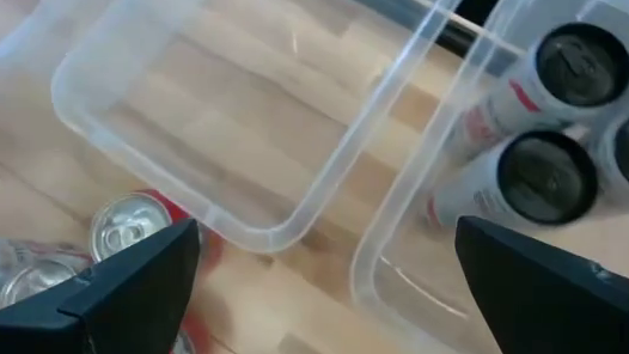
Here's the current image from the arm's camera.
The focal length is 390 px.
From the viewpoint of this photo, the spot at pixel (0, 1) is 41.8 centimetres away.
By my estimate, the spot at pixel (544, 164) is 21.8 centimetres from the camera.
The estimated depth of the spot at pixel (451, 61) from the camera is 40.6 centimetres.
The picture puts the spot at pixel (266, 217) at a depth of 36.7 centimetres.
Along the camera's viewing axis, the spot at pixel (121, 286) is 6.8 centimetres out.
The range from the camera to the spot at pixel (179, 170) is 37.6 centimetres.
